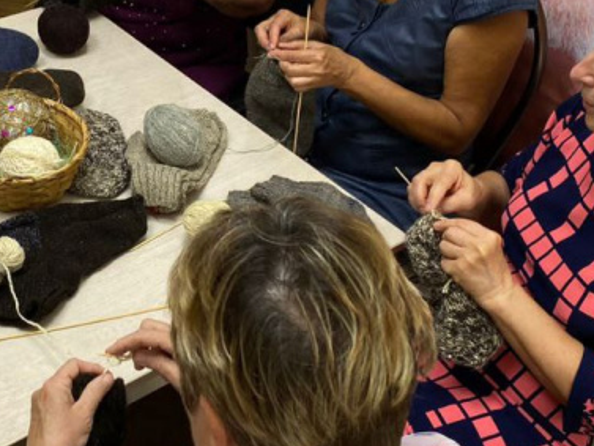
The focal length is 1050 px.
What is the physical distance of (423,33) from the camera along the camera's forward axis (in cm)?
200

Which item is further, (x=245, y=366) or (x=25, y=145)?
(x=25, y=145)

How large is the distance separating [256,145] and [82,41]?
1.50 ft

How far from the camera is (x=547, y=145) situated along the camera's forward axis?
175cm

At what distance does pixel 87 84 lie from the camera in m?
1.99

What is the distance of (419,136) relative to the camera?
2.05 metres

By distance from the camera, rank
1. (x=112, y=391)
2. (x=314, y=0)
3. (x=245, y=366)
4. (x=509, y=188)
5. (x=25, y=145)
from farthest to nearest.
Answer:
(x=314, y=0) > (x=509, y=188) > (x=25, y=145) > (x=112, y=391) > (x=245, y=366)

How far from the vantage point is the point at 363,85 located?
6.50 feet

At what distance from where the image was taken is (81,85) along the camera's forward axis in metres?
1.91

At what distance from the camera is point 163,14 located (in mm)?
2418

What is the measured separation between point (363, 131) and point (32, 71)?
27.0 inches

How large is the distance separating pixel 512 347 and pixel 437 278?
0.52 ft

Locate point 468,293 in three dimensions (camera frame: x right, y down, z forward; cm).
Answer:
(25, 10, 159)

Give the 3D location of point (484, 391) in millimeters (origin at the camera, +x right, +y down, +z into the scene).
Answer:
(291, 264, 1737)

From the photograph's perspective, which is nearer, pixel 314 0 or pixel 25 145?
pixel 25 145

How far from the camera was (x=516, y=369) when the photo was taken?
1.74 metres

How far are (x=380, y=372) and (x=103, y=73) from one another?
123cm

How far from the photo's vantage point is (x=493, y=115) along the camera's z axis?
7.75 feet

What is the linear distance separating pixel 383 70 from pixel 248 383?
1237mm

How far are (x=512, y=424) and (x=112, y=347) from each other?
0.68m

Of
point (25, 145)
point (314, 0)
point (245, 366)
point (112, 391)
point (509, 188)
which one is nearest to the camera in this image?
point (245, 366)

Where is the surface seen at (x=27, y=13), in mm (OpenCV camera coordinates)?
(-585, -457, 2224)

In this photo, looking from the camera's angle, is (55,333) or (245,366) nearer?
(245,366)
